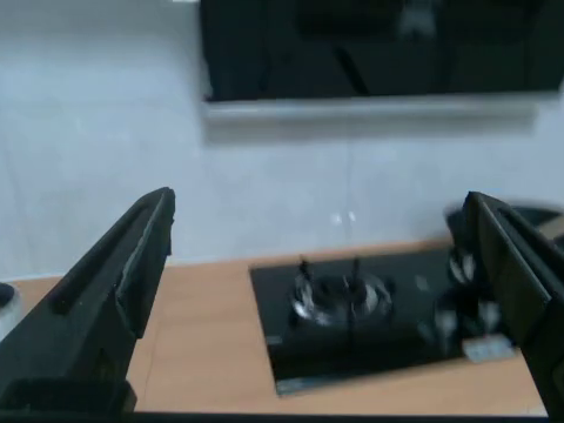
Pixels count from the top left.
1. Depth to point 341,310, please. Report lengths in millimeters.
757
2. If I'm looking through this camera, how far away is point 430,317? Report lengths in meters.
0.740
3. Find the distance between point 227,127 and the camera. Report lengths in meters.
0.904
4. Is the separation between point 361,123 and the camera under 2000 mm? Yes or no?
Yes
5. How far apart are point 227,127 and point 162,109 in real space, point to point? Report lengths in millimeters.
147
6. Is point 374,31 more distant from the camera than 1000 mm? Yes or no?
No
